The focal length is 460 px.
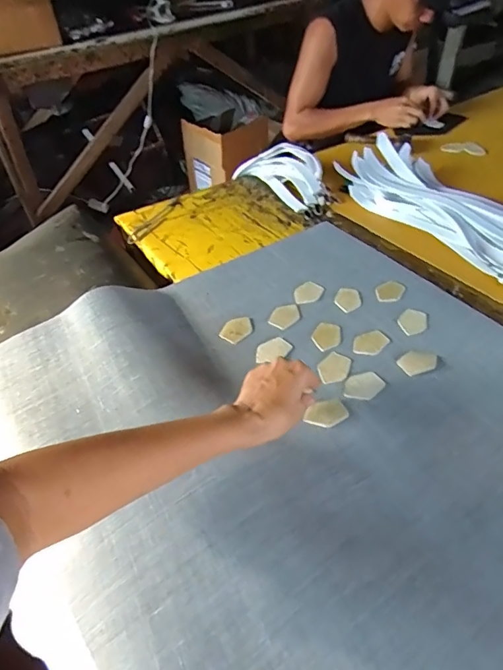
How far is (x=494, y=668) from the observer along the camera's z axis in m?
0.381

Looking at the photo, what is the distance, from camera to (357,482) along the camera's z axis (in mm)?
502

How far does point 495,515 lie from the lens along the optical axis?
47.8cm

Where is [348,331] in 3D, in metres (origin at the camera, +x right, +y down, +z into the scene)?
(0.143, -0.005, 0.684)

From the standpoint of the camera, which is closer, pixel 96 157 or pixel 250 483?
pixel 250 483

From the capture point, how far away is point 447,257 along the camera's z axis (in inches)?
31.94

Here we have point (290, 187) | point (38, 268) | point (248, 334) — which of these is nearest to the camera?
point (248, 334)

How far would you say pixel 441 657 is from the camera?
1.261 feet

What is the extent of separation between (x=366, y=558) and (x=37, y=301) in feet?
1.907

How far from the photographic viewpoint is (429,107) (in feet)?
4.299

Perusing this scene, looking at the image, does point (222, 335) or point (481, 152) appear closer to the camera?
point (222, 335)

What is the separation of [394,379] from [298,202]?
1.613ft

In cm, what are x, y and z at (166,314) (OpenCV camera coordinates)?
(-12.5, -2.9, 67.9)

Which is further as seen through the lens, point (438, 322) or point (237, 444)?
point (438, 322)

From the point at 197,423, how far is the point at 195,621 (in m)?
0.171

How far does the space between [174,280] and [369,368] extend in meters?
0.359

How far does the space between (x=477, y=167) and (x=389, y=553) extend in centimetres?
96.9

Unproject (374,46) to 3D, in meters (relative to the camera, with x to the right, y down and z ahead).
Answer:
(0.356, -0.835, 1.342)

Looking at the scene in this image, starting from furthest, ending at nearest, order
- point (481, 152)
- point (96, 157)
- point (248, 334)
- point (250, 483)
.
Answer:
point (96, 157)
point (481, 152)
point (248, 334)
point (250, 483)

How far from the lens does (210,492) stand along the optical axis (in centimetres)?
46.5

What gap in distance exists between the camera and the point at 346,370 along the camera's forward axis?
62.9 centimetres

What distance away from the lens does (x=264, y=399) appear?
451 millimetres

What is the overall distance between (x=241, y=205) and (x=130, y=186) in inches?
78.13
